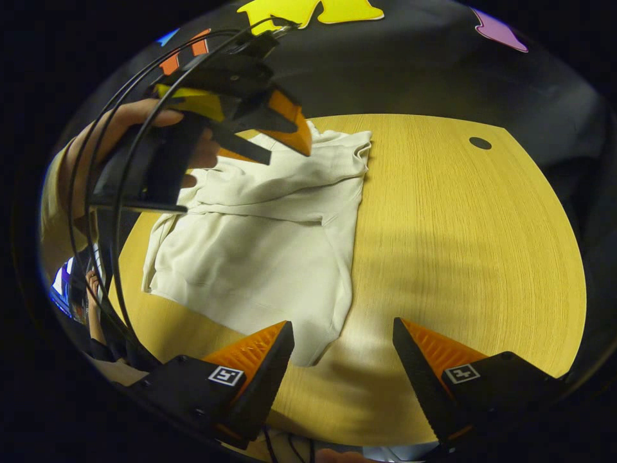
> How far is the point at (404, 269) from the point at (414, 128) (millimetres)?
397 mm.
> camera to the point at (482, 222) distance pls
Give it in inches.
8.4 in.
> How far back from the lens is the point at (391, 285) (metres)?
0.215 m.
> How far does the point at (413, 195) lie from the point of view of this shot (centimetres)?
27.8 cm.
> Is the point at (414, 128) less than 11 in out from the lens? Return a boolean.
False
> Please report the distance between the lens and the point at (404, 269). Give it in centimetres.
22.1 cm.
